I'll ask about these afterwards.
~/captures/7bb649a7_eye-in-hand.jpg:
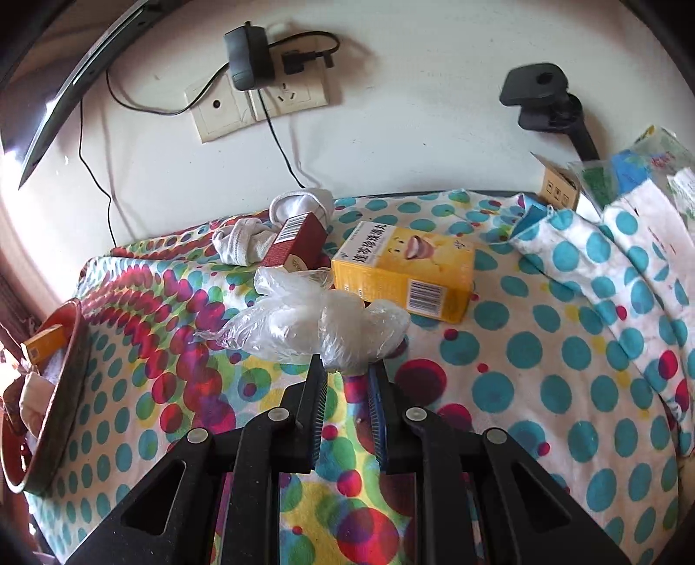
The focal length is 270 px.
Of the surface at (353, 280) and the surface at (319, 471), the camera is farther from the surface at (353, 280).
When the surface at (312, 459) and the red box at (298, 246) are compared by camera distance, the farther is the red box at (298, 246).
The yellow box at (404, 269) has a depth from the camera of 15.1 cm.
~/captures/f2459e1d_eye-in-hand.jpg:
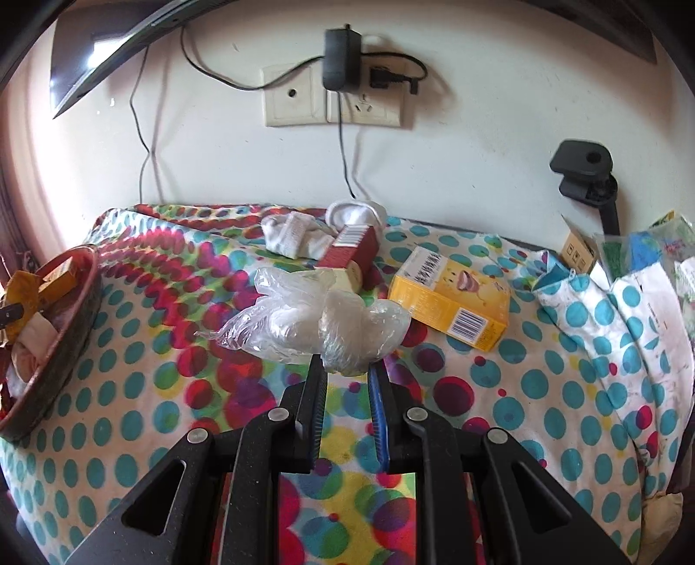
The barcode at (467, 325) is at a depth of 17.0 cm.
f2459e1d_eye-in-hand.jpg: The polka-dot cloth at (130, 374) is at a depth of 15.8 cm.
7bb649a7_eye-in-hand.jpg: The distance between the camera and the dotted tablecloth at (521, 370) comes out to 12.6 cm.
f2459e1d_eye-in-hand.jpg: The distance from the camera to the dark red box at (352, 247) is 21.4 cm.
